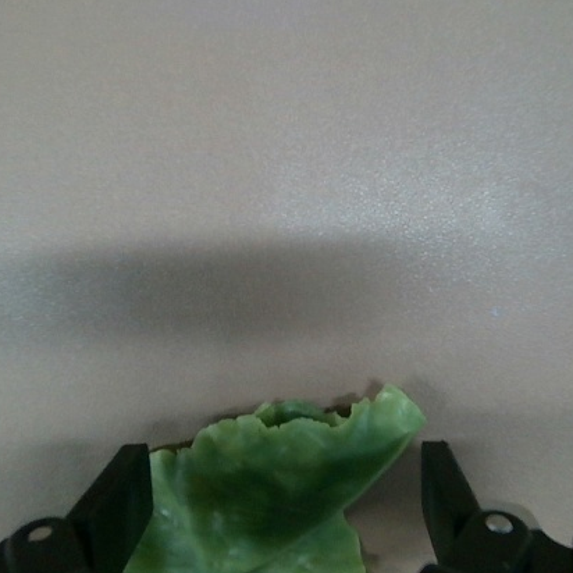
the leaf at column 252, row 501 position wrt fingertips: 0.9 cm to the left, 0.6 cm down, 1.5 cm back.
